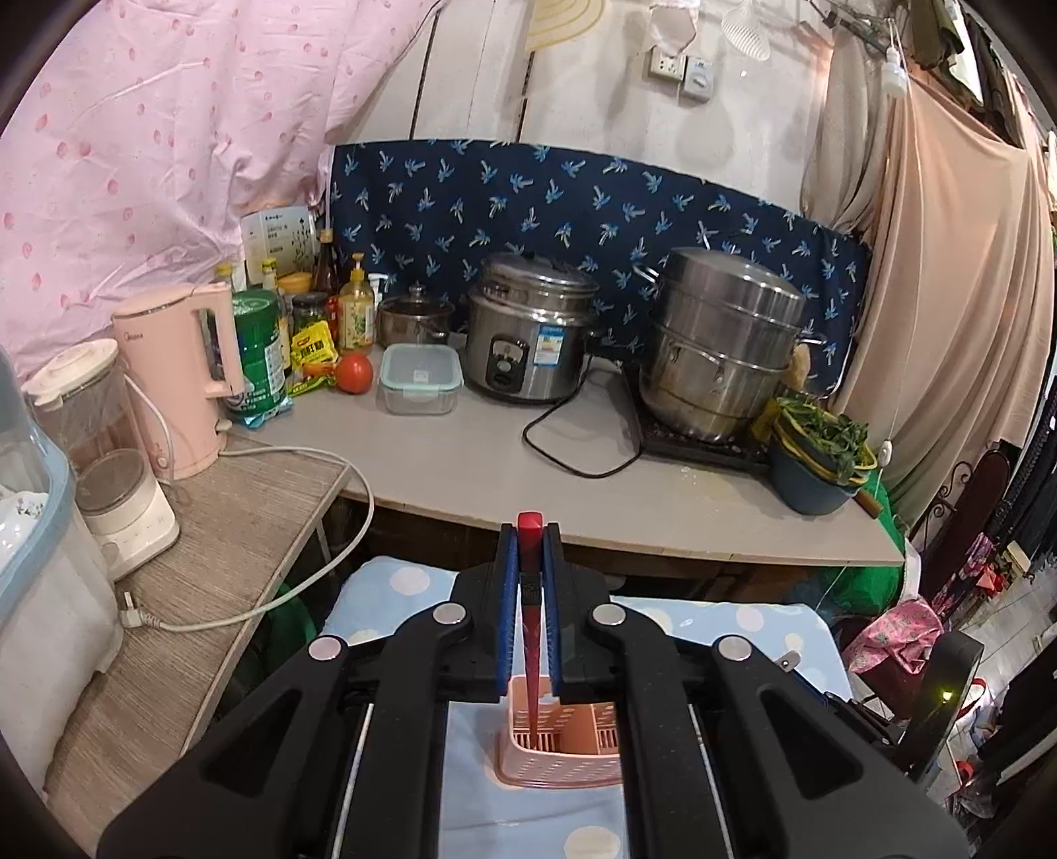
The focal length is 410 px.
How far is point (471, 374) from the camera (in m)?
0.780
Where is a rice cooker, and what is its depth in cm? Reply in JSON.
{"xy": [529, 331], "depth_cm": 69.8}
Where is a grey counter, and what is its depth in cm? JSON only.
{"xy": [503, 463], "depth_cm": 62.7}
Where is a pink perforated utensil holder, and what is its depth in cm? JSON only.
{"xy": [562, 760], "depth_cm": 20.5}
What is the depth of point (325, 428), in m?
0.620
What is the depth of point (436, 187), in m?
0.832
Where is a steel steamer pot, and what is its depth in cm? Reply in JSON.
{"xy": [721, 344], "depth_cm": 60.3}
